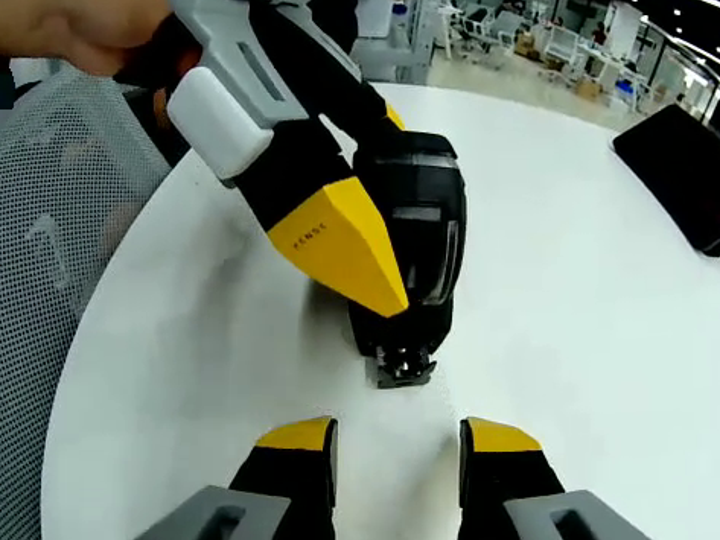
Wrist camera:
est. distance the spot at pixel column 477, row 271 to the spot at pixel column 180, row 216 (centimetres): 22
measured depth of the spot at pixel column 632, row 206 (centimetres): 26
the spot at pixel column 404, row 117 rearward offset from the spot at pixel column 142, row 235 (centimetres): 13
